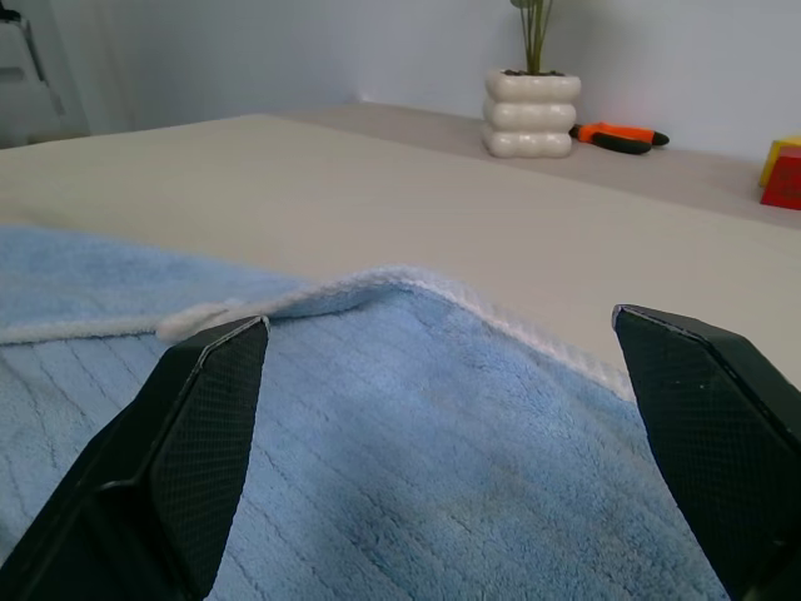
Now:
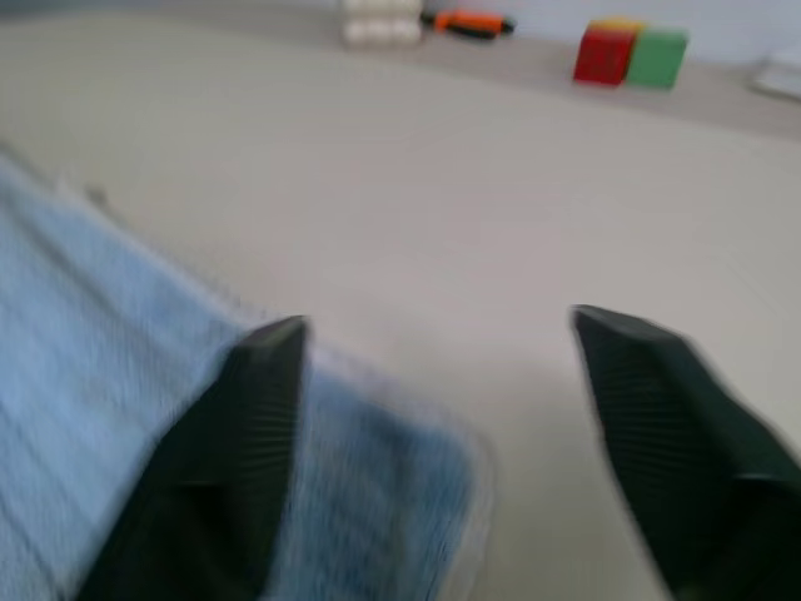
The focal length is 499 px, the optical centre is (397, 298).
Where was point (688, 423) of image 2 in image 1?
on the gripper
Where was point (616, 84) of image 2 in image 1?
out of view
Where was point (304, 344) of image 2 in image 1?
on the gripper
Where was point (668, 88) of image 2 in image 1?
out of view
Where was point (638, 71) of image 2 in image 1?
out of view
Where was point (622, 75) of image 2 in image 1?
out of view
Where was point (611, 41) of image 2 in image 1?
out of view
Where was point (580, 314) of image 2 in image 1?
on the gripper
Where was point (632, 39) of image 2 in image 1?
out of view
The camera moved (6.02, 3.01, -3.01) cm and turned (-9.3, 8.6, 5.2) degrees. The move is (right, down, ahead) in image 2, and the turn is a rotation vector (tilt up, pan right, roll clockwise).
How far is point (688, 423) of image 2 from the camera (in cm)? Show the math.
Match in image 1: it moves with the camera, so can't triangulate
Estimated depth ≈ 6.6 cm
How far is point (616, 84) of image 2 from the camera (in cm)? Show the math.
Match in image 1: out of view, so can't triangulate
Estimated depth ≈ 42.9 cm
